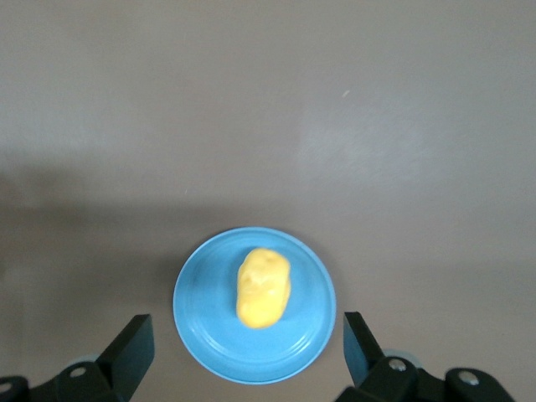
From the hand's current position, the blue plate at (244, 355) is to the left.
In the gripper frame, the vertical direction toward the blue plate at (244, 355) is down.
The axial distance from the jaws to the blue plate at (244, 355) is 0.227m.
